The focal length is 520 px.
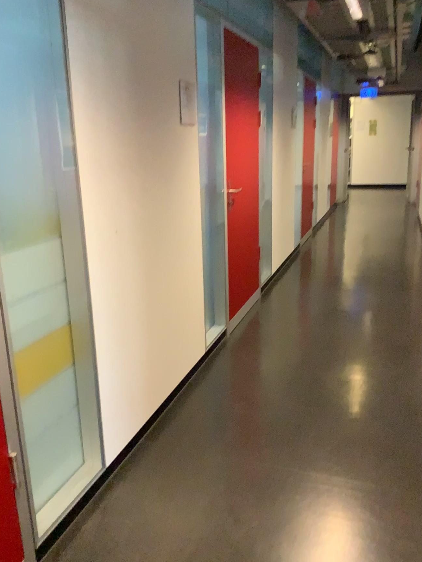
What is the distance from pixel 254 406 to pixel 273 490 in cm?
72

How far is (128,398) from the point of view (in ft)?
7.68

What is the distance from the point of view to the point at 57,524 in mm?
1926

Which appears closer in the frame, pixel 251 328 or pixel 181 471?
pixel 181 471

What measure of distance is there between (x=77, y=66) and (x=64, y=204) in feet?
1.65

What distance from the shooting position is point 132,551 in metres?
1.87

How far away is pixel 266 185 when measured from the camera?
4618 mm

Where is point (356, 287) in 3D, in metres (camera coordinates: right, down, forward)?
(1.39, 0.06, 4.98)

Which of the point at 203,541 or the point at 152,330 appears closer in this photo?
the point at 203,541

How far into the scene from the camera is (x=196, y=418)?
2.76 meters

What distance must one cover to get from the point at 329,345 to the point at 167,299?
1434mm

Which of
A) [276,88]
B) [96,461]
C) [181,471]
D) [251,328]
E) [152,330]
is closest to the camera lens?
[96,461]

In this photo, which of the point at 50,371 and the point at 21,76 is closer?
the point at 21,76

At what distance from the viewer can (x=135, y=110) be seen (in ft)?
7.29

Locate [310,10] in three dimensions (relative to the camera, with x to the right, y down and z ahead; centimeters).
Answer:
(73, -200, 380)

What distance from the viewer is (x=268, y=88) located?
174 inches

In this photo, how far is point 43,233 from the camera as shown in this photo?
6.15 feet

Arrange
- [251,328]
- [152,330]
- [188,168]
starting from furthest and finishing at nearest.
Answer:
[251,328] → [188,168] → [152,330]

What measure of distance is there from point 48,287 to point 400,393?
2.05 meters

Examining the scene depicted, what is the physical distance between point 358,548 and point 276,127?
12.2 ft

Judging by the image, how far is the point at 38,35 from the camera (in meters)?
1.74

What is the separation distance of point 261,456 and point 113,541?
78 cm

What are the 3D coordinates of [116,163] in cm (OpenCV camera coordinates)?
(-39, -48, 208)
